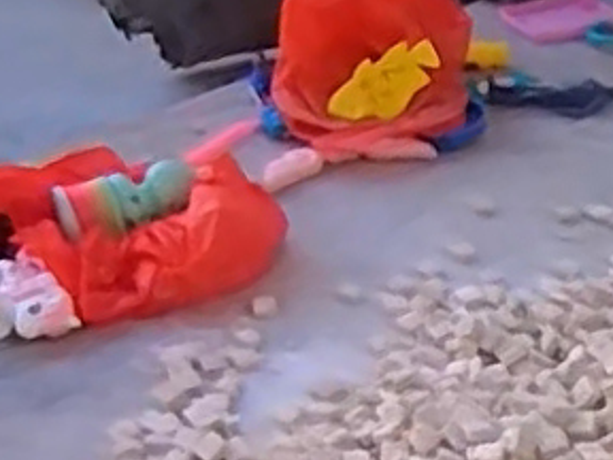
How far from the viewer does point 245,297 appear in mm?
878

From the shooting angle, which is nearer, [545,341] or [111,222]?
[545,341]

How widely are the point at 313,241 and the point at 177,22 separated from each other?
4.545 feet

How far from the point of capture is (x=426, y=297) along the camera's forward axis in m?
0.863

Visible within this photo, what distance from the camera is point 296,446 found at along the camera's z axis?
730 mm

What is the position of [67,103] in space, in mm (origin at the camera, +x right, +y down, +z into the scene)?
(-464, -247, 2432)

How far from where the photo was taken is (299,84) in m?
1.100

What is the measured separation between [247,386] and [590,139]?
1.409 feet

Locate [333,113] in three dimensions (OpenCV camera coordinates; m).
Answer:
(0.023, -0.102, 1.084)

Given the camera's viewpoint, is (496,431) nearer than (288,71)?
Yes

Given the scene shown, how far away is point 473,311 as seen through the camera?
829 millimetres

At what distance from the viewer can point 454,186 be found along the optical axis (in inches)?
39.63

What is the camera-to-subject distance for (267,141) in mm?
1086

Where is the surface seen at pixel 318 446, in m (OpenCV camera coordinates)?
(0.007, 0.126, 0.728)

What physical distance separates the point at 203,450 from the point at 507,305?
23.2cm

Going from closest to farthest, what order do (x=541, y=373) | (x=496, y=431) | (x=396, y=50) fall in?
(x=496, y=431) < (x=541, y=373) < (x=396, y=50)

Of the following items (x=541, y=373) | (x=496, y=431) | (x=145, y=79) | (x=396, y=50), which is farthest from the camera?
(x=145, y=79)

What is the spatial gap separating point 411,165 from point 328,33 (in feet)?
0.466

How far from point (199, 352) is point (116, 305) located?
0.071 m

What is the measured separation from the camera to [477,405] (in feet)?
2.373

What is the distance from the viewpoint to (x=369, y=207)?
3.219ft

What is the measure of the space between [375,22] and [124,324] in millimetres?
378
